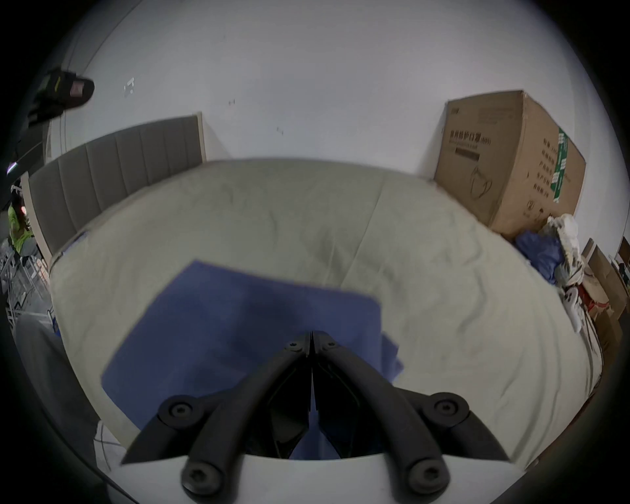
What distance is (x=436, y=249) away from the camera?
0.994 feet

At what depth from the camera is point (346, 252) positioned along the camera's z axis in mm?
279

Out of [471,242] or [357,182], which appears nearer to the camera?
[471,242]

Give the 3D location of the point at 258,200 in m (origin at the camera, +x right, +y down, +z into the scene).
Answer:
(-0.139, -0.127, 0.432)

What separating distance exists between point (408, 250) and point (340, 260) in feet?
0.41

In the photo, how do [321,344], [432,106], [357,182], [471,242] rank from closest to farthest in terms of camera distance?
[321,344], [471,242], [357,182], [432,106]

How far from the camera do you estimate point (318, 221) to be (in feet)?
1.16

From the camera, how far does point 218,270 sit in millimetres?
224

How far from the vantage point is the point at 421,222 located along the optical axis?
0.39 m

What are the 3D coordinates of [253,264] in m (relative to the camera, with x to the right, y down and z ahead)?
(-0.084, 0.016, 0.248)

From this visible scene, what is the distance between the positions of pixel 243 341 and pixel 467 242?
1.525 ft

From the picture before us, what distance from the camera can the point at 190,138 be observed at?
0.88m

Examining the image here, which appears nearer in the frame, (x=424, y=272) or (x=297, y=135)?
(x=424, y=272)

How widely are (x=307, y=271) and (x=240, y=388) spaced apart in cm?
19.1

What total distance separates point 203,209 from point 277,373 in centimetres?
44.1

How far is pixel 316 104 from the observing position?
0.81 meters

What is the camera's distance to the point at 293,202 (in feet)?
1.39

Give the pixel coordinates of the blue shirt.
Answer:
[239, 317]
